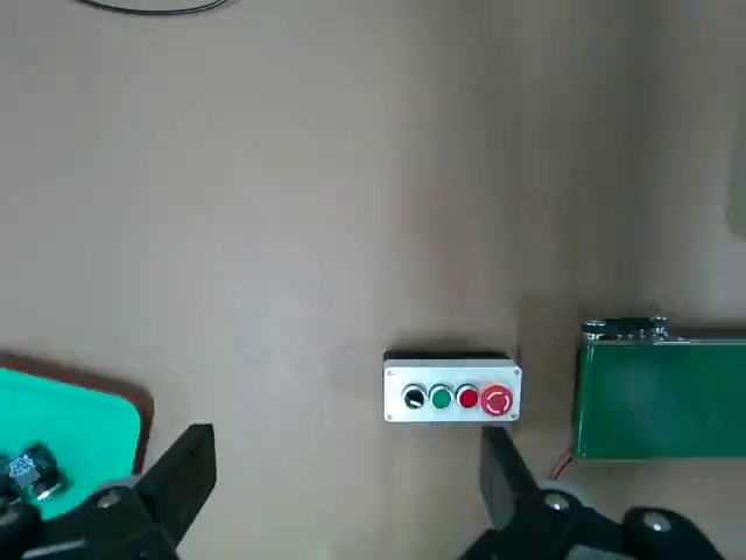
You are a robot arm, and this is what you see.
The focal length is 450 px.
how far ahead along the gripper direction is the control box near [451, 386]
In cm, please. Along where the gripper points, the separation between its tips and the control box near [451, 386] is 39.2 cm.
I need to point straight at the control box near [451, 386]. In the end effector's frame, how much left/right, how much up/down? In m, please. In gripper coordinates, pointing the fingers straight at the control box near [451, 386] calls for a shift of 0.096 m right and 0.123 m down.
